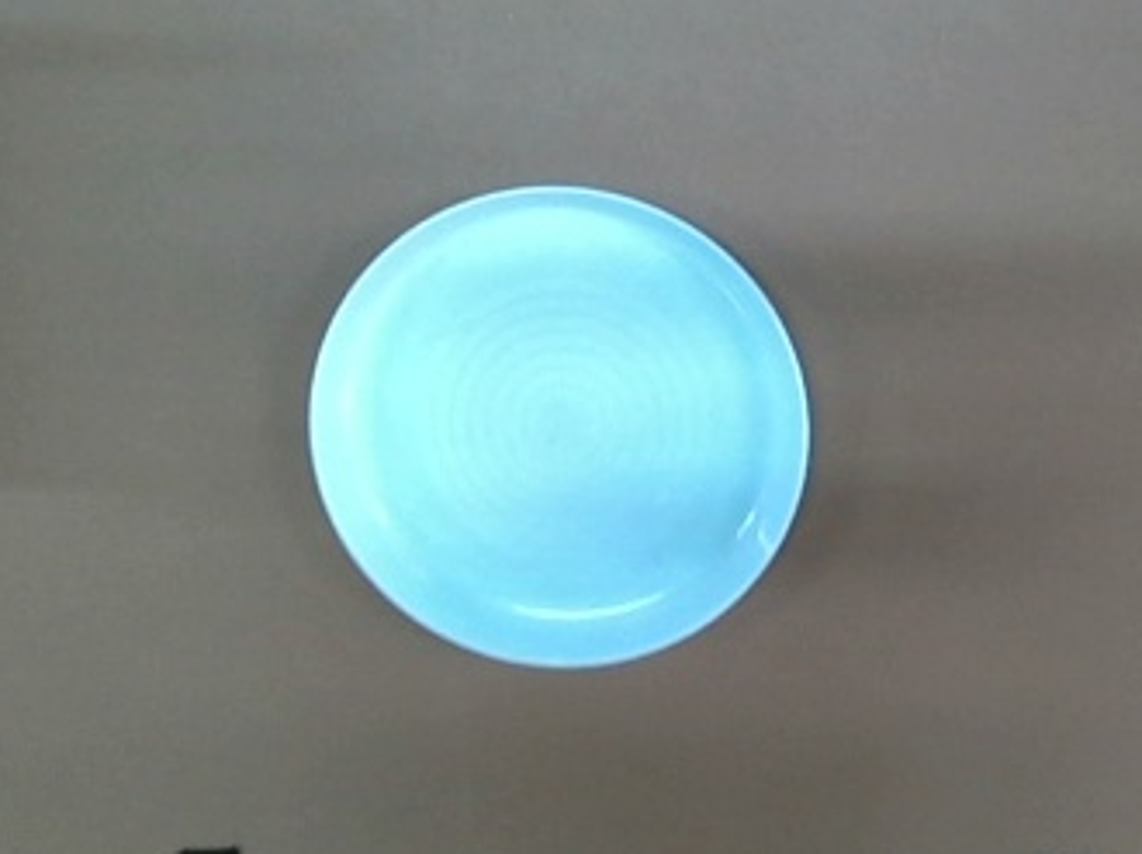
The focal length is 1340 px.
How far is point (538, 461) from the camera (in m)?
0.518
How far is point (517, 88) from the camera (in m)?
0.486
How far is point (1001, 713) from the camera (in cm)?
54.5
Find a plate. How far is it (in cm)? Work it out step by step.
Pixel: (562, 409)
Opposite edges: (309, 427), (808, 427)
Apparent span = 808 - 309 = 499 px
Physical span ≈ 18.9 cm
Distance from the camera = focal length · physical span / apparent span = 1340 · 18.9 / 499 = 50.8 cm
